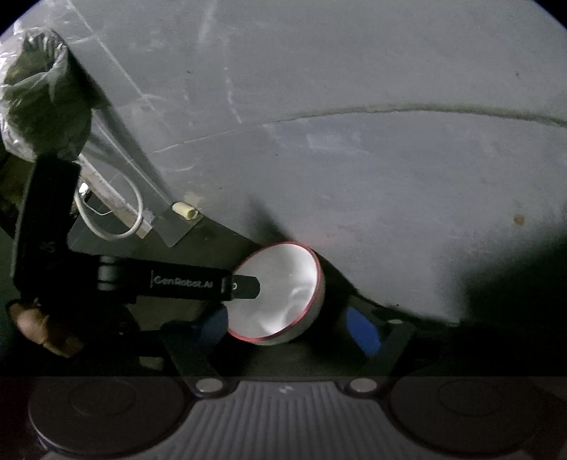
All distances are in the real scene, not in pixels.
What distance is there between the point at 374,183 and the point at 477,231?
3.8 cm

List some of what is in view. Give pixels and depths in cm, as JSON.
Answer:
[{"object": "red-rimmed white bowl", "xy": [280, 294], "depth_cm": 16.7}, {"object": "grey wall", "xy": [354, 142], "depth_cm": 7.3}]

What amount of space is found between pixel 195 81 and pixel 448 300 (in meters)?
0.155

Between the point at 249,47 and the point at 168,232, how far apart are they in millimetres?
422

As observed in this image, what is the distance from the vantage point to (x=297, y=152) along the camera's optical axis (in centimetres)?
9.9

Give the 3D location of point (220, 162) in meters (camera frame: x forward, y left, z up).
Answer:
(0.166, 0.044, 0.055)

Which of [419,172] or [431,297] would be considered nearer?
[419,172]

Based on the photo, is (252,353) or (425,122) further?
(252,353)

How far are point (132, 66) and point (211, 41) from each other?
0.335 ft

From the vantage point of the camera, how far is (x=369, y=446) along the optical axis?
3.5 cm

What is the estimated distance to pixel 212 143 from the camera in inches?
5.81

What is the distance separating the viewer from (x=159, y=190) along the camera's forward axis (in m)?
0.649

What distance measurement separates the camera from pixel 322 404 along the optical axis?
0.048 meters

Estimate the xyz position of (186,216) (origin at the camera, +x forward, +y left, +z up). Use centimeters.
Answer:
(41.6, 16.8, 4.7)

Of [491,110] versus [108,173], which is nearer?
[491,110]

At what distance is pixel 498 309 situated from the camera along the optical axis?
0.078 meters

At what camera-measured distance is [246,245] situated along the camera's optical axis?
29.1cm

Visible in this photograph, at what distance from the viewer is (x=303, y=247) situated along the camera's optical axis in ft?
0.564
